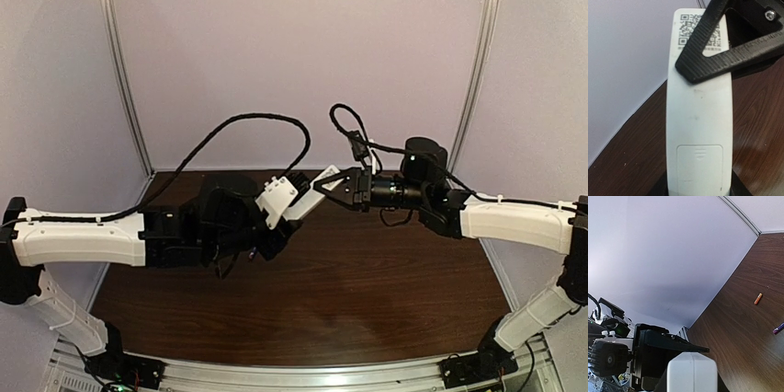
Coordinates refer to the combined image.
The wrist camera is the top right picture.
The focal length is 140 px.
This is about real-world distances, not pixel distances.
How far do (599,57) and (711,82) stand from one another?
53.8 centimetres

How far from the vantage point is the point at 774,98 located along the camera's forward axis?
0.36 meters

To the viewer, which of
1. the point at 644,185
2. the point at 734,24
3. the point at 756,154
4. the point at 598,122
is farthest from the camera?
the point at 598,122

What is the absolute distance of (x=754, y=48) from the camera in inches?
2.48

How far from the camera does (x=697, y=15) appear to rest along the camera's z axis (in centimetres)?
7.9

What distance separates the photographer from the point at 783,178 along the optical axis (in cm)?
21.6

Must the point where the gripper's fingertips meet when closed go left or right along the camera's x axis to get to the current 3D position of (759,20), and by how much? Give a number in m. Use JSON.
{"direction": "right", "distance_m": 0.036}

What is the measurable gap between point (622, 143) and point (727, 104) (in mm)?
539

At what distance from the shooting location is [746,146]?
309mm

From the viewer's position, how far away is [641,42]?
21.54 inches

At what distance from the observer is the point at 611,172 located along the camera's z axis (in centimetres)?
42.2

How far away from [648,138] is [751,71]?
0.44m

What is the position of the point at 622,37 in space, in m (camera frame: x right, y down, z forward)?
(-0.263, -0.244, 0.485)

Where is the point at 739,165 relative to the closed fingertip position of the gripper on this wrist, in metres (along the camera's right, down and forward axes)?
(0.120, 0.107, 0.195)

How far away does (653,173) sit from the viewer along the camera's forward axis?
0.36 metres

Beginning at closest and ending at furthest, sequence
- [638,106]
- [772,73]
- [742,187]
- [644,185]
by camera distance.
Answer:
[742,187] < [644,185] < [772,73] < [638,106]

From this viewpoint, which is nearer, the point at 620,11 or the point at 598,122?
the point at 620,11

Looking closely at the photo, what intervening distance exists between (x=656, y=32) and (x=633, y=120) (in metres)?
0.41

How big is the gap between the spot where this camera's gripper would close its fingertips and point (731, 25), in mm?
115

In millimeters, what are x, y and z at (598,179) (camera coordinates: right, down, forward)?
(-371, 328, 422)

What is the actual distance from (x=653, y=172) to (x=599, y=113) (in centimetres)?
34.8

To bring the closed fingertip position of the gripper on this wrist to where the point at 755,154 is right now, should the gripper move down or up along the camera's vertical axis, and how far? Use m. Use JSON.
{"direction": "down", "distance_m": 0.082}

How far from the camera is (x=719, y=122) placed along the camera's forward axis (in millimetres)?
69

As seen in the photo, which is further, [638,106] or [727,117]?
[638,106]

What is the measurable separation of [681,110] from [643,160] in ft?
1.35

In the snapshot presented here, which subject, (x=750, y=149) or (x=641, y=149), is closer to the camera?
(x=750, y=149)

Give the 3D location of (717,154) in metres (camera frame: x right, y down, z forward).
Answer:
(0.016, 0.029, 0.067)
